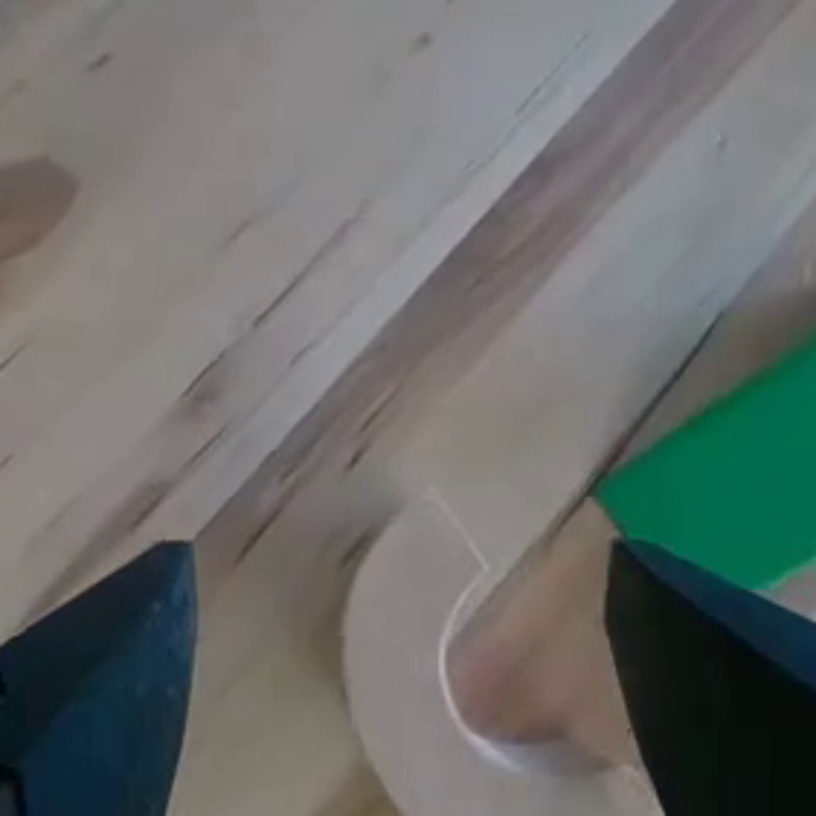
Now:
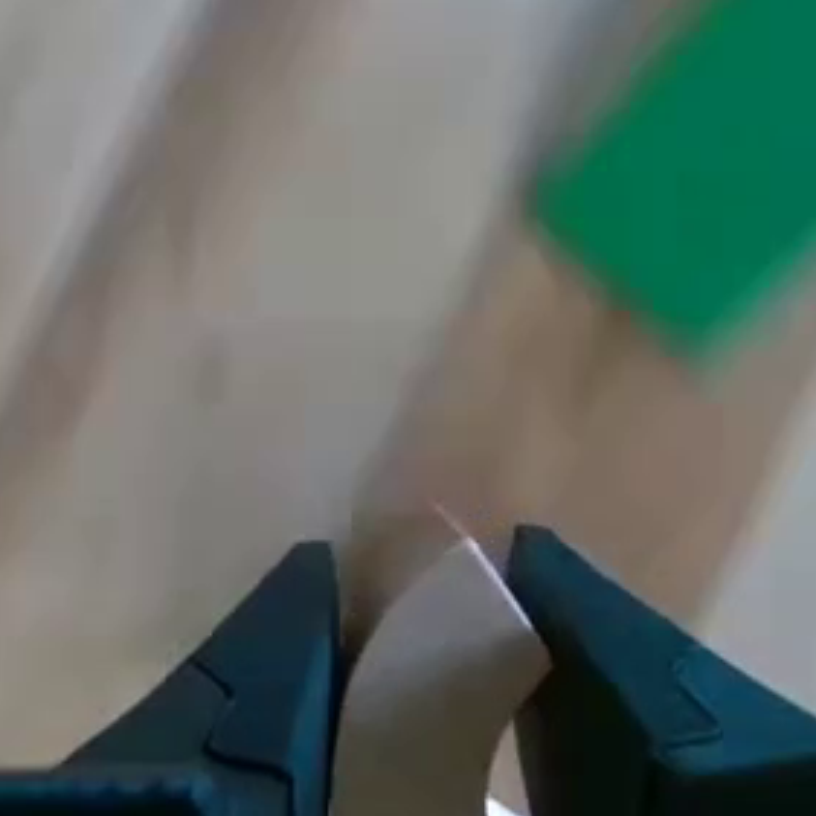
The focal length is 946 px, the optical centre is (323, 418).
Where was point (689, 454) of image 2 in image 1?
hidden
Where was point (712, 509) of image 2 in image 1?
hidden
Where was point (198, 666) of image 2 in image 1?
on the gripper
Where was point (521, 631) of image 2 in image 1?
on the gripper
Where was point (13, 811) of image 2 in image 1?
on the gripper
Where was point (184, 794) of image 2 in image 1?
on the gripper
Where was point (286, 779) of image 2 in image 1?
on the gripper
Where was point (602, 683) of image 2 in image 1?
on the gripper
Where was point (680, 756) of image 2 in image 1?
on the gripper
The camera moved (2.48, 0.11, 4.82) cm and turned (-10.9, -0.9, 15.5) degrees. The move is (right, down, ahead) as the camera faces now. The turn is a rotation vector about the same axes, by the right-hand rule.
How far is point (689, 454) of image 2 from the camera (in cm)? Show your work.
Same point in image 1: hidden, so can't triangulate
Estimated depth: about 11.5 cm
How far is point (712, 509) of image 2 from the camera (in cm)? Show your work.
Same point in image 1: hidden, so can't triangulate
Estimated depth: about 11.5 cm
